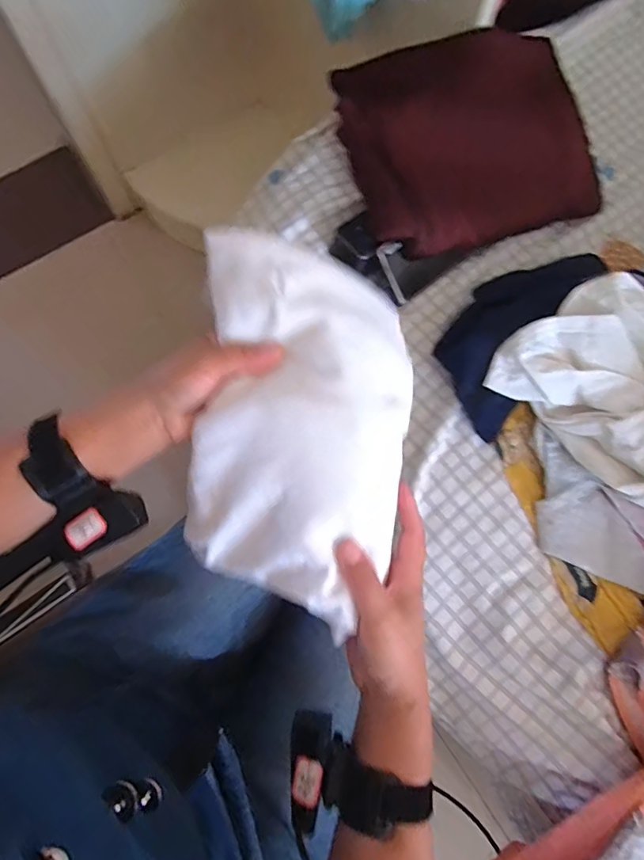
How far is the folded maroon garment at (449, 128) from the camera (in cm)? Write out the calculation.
Edge pixels: (351, 171), (577, 106)
Physical size ≈ 28.9 cm
Size in the image = sqrt((577 - 351)^2 + (171 - 106)^2) = 235 px
Focal length ≈ 480 px
Depth = focal length * physical size / size in the image = 480 * 28.9 / 235 = 59.0 cm
